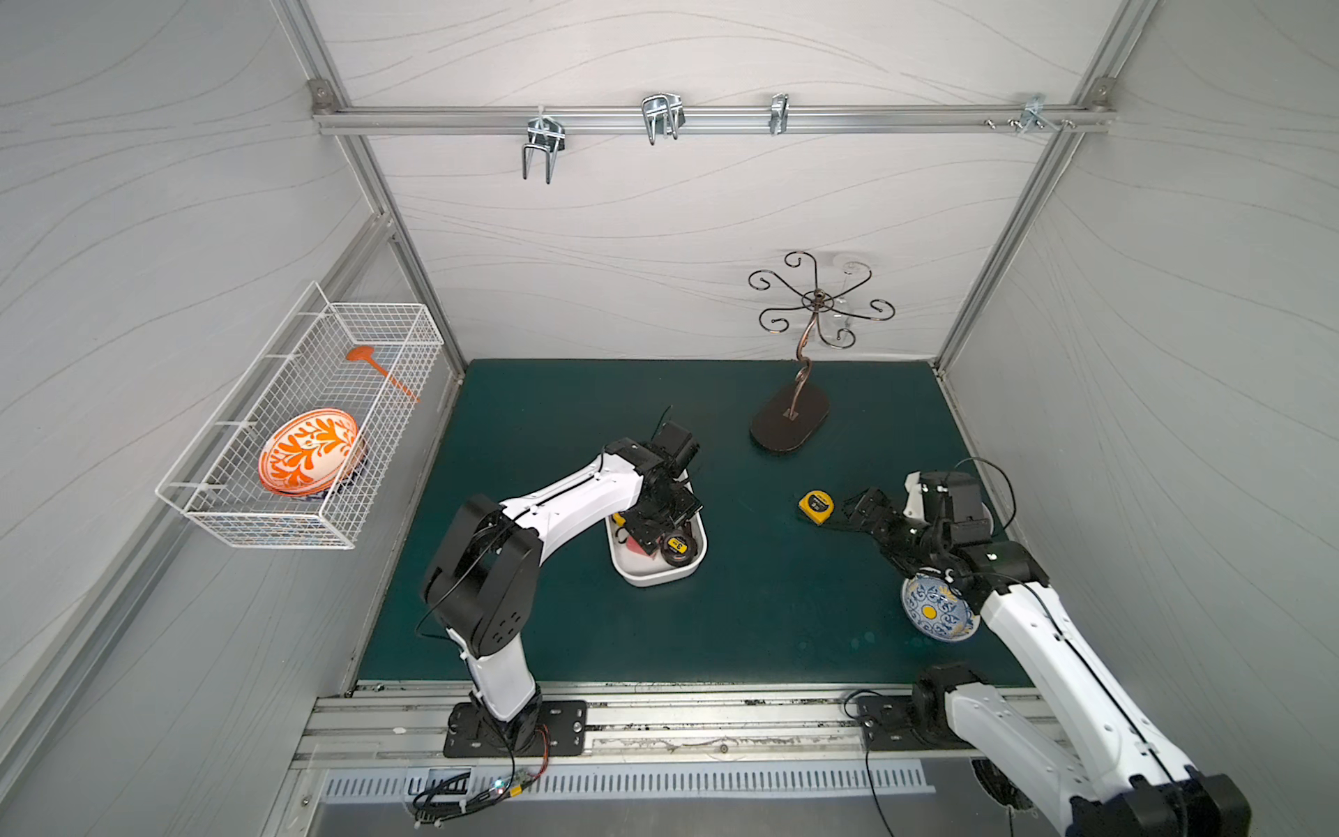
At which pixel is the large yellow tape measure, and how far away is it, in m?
(816, 504), 0.969 m
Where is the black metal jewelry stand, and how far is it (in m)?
(790, 420), 1.110 m
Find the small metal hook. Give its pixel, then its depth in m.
(779, 116), 0.794 m
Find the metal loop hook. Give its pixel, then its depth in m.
(663, 112), 0.782 m
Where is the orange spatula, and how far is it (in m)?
(358, 352), 0.798 m
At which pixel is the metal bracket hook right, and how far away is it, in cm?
(1033, 113), 78.3 cm
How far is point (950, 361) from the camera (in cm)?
124.5
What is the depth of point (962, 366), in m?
1.22
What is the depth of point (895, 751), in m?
0.73
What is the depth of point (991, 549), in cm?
57.2
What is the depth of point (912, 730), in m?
0.73
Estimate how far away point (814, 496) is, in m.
0.97
